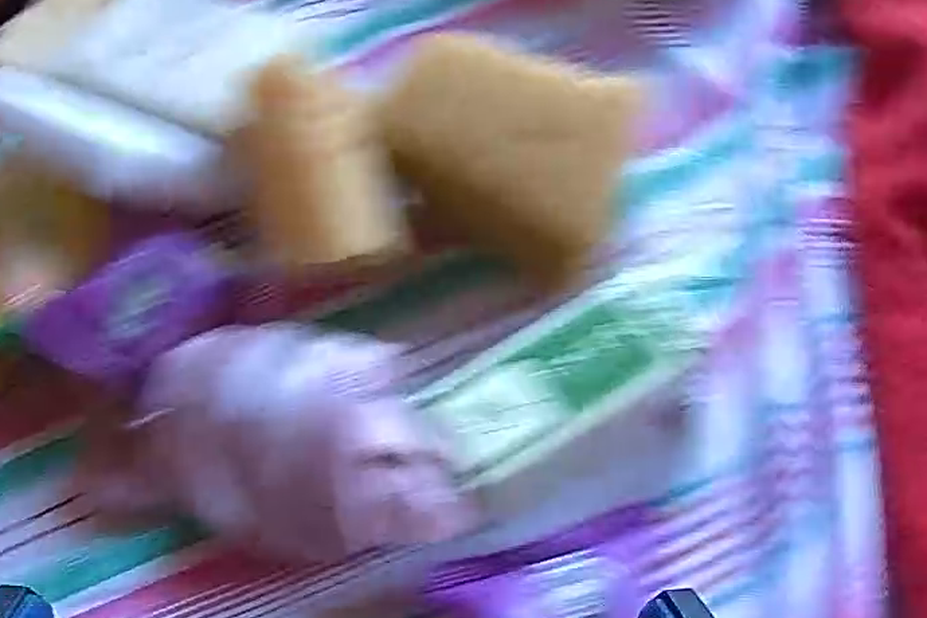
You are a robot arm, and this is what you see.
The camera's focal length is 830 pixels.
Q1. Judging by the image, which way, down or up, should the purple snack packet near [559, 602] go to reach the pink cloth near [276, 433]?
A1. up

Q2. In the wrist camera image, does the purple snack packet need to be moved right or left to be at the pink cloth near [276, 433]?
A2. left

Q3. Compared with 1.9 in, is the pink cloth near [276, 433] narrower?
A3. no

